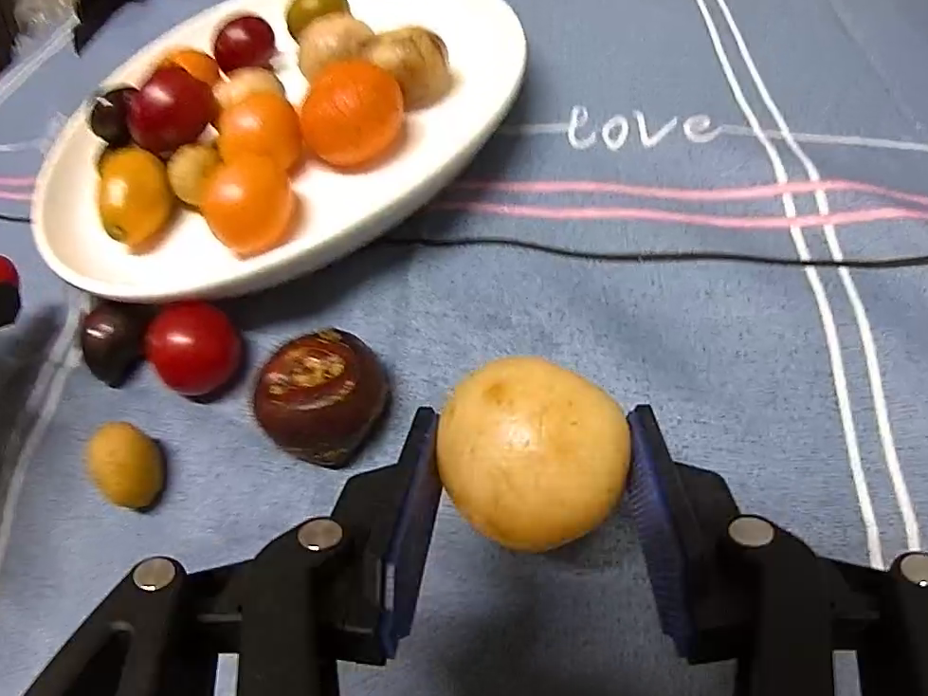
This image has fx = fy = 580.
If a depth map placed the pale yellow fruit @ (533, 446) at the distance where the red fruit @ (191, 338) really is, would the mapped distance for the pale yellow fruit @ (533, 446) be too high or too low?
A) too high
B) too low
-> A
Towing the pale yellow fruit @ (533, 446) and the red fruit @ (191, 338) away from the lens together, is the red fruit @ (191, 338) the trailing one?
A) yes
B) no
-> B
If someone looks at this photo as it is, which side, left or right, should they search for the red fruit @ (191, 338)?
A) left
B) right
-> A
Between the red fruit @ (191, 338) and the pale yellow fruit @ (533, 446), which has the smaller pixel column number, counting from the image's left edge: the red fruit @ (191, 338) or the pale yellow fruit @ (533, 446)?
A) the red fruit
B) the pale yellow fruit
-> A
